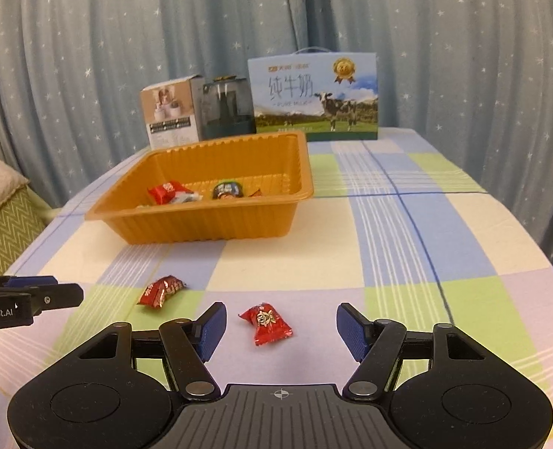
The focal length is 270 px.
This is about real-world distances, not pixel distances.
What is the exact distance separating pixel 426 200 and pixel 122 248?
420 millimetres

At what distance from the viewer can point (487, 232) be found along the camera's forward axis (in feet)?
0.896

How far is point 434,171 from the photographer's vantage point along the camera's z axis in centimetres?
42.3

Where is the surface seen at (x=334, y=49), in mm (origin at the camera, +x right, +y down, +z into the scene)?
(157, -489, 650)

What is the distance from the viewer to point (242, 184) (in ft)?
1.411

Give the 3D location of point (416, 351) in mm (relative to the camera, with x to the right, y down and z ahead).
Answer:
(45, 41, 75)

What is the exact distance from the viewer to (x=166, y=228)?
12.03 inches

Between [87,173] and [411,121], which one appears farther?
[87,173]

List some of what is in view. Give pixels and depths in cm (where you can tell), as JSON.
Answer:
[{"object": "orange plastic tray", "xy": [215, 226], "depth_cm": 30.1}, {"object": "green cushion", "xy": [7, 223]}]

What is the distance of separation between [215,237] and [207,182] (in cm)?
16.9

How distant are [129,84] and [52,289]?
0.874 metres

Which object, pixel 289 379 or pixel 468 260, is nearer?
pixel 289 379

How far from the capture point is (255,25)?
1.975ft

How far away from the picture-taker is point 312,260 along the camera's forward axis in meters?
0.277

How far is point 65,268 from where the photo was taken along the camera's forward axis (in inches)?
12.08

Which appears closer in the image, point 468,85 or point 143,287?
point 143,287

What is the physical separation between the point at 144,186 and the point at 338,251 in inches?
12.36

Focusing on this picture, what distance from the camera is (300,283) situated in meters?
0.250
